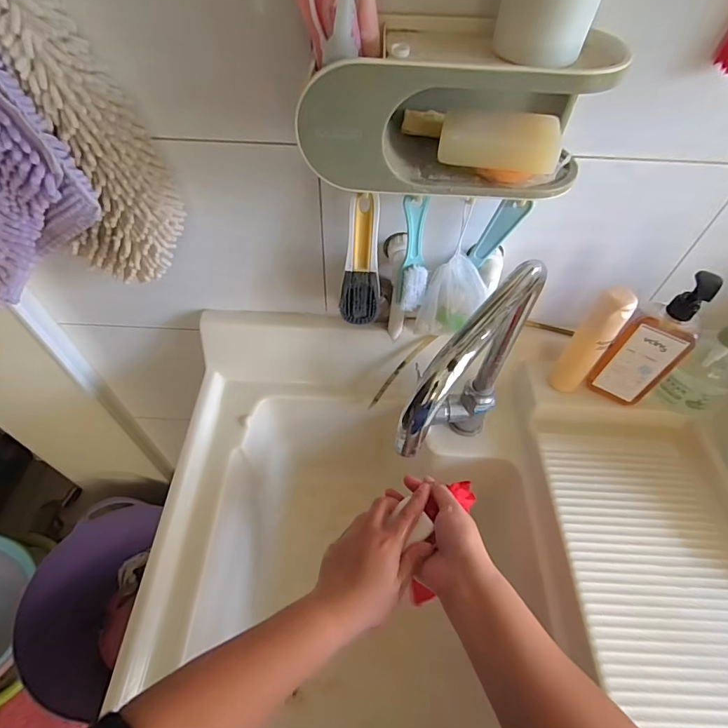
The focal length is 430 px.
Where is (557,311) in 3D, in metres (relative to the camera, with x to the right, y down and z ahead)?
(0.279, -0.076, 0.618)

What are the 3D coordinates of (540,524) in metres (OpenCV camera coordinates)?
(0.224, 0.205, 0.547)

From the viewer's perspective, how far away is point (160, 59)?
0.397m

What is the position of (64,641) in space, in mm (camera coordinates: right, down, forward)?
(-654, 605, 926)

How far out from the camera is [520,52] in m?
0.328

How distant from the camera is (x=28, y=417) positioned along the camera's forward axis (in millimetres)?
960

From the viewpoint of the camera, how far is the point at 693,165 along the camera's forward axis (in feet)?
1.546

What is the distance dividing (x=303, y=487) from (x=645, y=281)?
613 mm

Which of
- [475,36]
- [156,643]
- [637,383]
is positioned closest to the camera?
[475,36]

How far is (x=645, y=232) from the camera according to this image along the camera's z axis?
20.70 inches

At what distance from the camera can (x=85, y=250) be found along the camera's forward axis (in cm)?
49.3

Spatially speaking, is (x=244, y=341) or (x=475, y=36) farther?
(x=244, y=341)

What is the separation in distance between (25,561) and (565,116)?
1543 millimetres

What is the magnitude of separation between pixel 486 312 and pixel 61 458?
3.769 feet

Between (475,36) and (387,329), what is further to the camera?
(387,329)

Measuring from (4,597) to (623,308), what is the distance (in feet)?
5.039

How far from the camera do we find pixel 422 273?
1.635 ft

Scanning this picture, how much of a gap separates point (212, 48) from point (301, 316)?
33.7 cm

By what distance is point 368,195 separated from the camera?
0.433 metres

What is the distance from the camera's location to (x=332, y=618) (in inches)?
14.04

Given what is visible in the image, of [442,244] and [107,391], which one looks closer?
[442,244]

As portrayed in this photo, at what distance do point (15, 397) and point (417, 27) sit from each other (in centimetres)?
104.1

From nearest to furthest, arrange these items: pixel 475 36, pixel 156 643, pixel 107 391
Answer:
pixel 475 36
pixel 156 643
pixel 107 391
